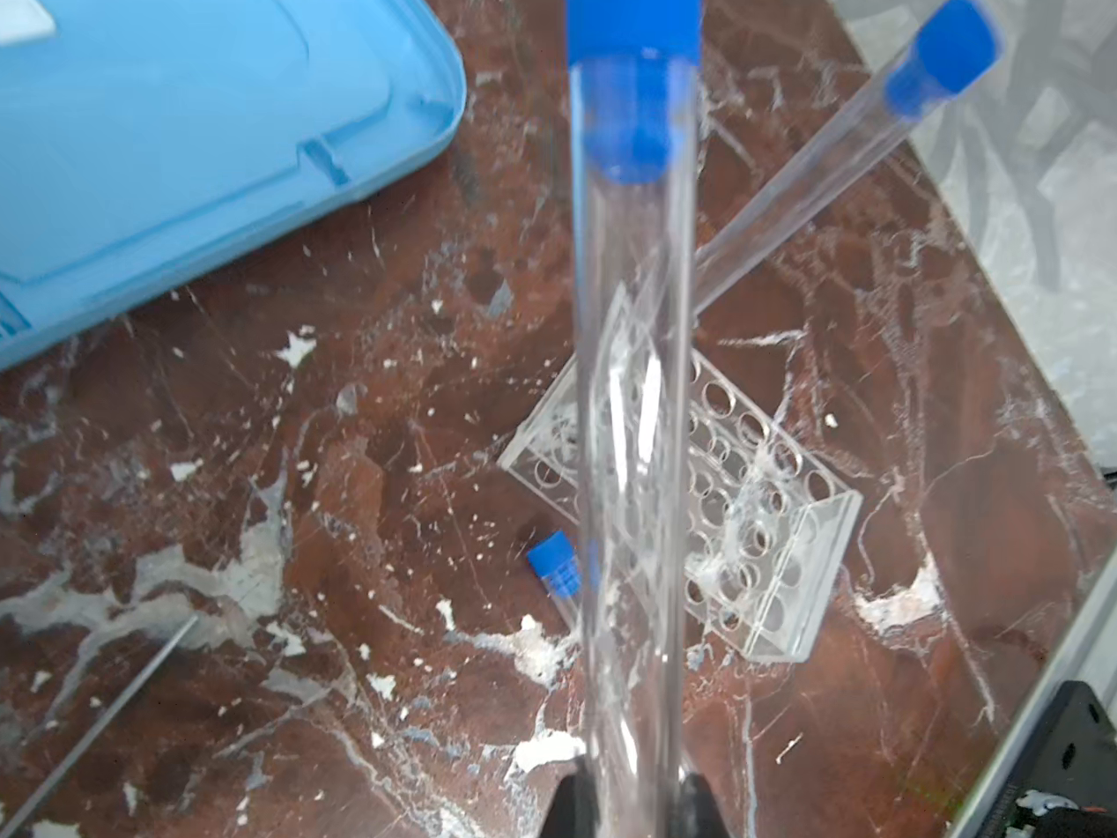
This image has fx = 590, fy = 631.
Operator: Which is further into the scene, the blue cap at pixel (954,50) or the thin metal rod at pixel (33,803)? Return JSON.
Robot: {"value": "thin metal rod"}
